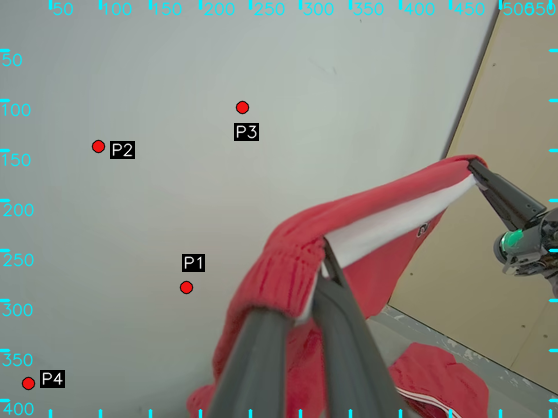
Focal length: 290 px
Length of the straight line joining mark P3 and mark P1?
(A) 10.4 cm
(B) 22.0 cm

(B)

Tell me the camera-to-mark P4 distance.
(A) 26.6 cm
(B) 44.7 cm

(A)

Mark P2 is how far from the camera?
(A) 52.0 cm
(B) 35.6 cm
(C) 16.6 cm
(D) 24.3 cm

(D)

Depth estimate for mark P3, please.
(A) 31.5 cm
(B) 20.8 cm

(A)

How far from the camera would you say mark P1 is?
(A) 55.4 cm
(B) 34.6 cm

(B)

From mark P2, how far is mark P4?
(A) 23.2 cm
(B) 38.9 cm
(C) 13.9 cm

(A)

